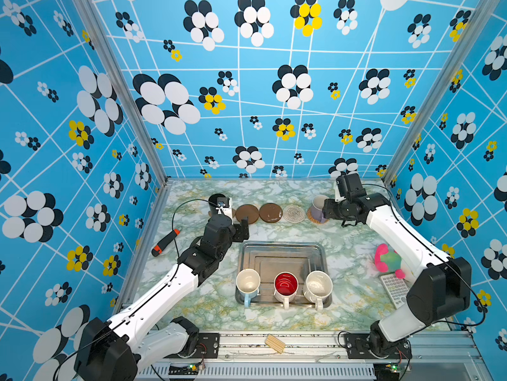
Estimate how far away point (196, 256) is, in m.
0.573
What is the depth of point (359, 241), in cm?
100.4
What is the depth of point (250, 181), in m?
1.232
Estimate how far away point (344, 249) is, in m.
0.975
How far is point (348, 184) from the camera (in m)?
0.670
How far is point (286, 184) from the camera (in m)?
1.211
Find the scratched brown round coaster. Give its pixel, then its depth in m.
(270, 212), 1.084 m
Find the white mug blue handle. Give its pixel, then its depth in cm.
(248, 280), 87.1 cm
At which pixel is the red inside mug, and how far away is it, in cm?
(286, 284), 86.4 cm
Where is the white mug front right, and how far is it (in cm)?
(318, 285), 86.5 cm
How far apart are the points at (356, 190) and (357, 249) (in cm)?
40.9
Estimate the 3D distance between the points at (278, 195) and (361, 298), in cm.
57.0
